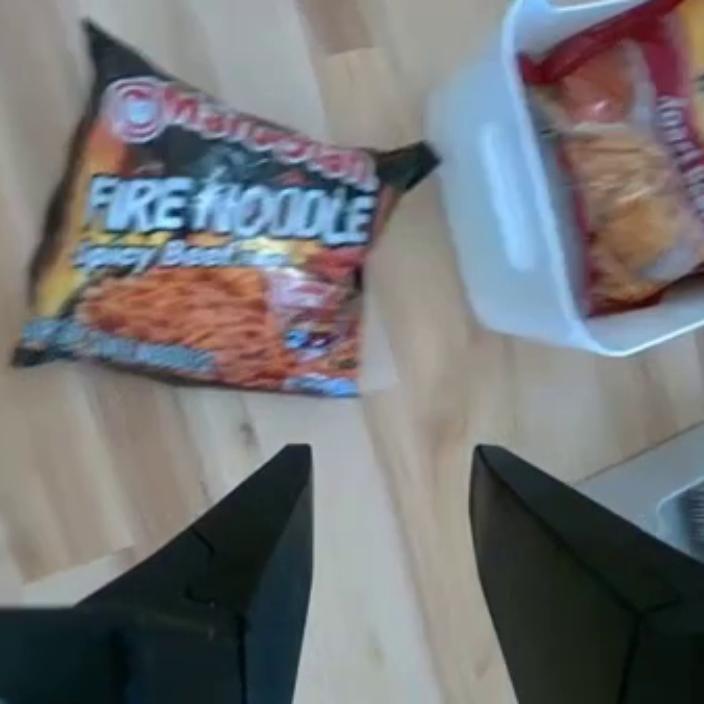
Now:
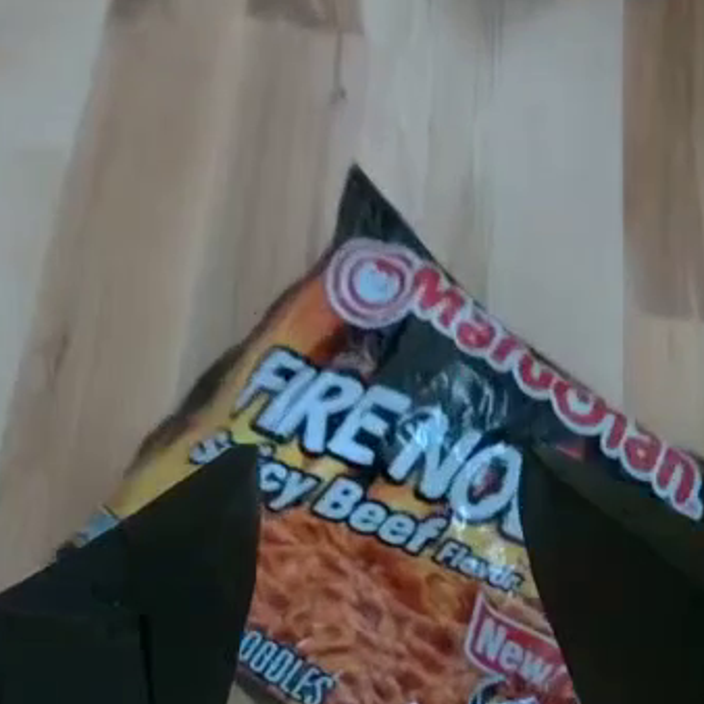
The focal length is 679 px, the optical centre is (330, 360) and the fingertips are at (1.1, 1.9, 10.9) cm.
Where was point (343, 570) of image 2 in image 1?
[192, 291]
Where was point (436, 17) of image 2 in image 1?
out of view
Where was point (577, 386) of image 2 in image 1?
[287, 133]
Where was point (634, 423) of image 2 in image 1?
[326, 145]
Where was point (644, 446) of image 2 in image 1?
[335, 157]
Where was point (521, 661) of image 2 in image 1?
[304, 298]
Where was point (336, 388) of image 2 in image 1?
[144, 188]
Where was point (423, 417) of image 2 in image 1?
[203, 186]
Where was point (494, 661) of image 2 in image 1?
[291, 304]
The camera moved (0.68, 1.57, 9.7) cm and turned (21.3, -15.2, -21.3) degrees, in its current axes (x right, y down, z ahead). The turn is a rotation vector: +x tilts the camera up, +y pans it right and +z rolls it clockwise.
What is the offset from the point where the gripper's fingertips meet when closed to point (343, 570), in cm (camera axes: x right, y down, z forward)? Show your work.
Same point in image 1: (192, 291)
Lens distortion: small
With the camera's turn undone = (192, 291) rotated by (-21.3, 15.2, 21.3) degrees = (358, 530)
Disparity in y = 530 - 570 = -40 px
Pixels from centre = 530 - 360 = 170 px
Depth = (focal length · move down - pixels from centre · move ahead) / disparity = (679 · 1.57 - 170 · 9.7) / (-40) = (1066.03 - 1649) / (-40) = -582.97 / (-40) = 14.6 cm
Right of the camera = (x - centre x) · depth / focal length = (343 - 330) · 14.6 / 679 = 0.3 cm
Down from the camera = (y - centre y) · depth / focal length = (570 - 360) · 14.6 / 679 = 4.5 cm
Offset = (right, down, depth) - fingertips = (0.3, 4.5, 14.6) - (1.1, 1.9, 10.9) = (-0.8, 2.6, 3.7) cm
Between the fingers? no
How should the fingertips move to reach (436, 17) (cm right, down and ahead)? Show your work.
Same point in image 1: out of view, so can't triangulate
Depth by eye ≈ 23.1 cm
Right of the camera = (x - centre x) · depth / focal length = (436 - 330) · 23.1 / 679 = 3.6 cm
Down from the camera = (y - centre y) · depth / focal length = (17 - 360) · 23.1 / 679 = -11.7 cm
Offset = (right, down, depth) - fingertips = (3.6, -11.7, 23.1) - (1.1, 1.9, 10.9) = (2.5, -13.6, 12.2) cm
Between the fingers? no
